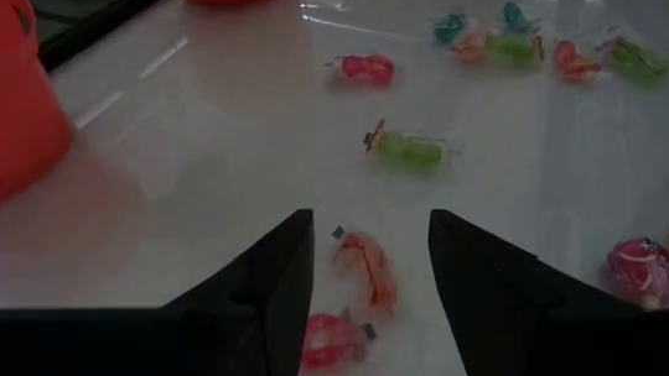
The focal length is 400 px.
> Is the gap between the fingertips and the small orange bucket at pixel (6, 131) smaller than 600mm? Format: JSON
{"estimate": true}
